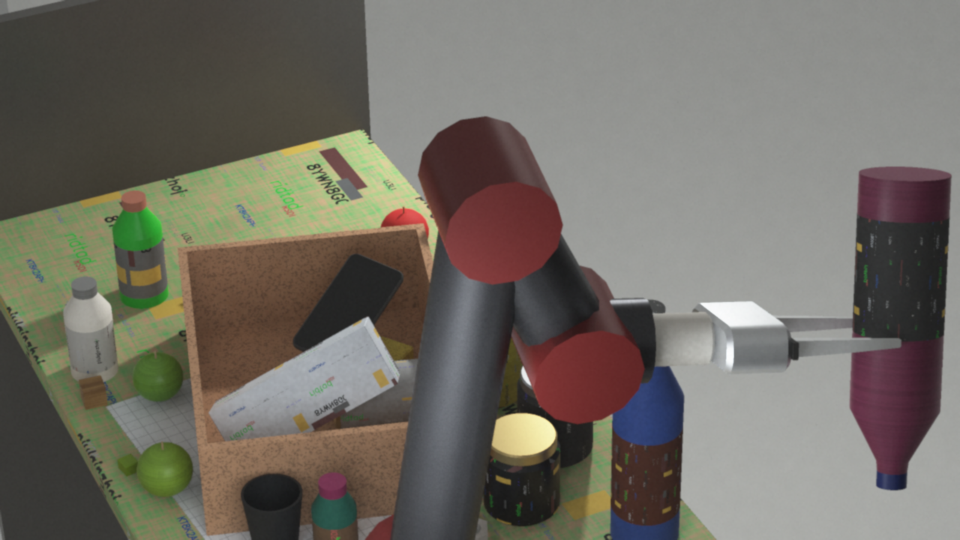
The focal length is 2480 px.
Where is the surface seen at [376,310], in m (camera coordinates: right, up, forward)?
(-0.121, -0.047, 2.906)

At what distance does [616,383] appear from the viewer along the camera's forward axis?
2.314 meters

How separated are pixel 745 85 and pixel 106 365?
270.9 cm

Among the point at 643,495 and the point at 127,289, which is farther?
the point at 127,289

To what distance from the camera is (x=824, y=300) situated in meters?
4.737

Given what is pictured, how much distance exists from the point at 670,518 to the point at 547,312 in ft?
1.654

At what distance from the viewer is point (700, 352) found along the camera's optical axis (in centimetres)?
234.9

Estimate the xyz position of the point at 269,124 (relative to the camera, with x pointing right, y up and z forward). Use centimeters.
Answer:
(-28.7, 19.9, 338.3)

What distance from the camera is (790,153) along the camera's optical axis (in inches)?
204.00

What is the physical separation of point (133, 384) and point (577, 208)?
2196 mm

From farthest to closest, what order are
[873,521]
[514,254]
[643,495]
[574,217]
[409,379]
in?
[574,217] → [873,521] → [409,379] → [643,495] → [514,254]

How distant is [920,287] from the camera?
2.357m

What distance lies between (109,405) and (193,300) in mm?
177

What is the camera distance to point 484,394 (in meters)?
2.287

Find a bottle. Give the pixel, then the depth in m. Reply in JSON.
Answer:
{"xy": [899, 310], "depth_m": 2.360}

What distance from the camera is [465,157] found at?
7.165 feet

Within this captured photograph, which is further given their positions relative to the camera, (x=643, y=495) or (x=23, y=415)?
(x=23, y=415)

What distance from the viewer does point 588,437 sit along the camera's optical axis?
2821 mm
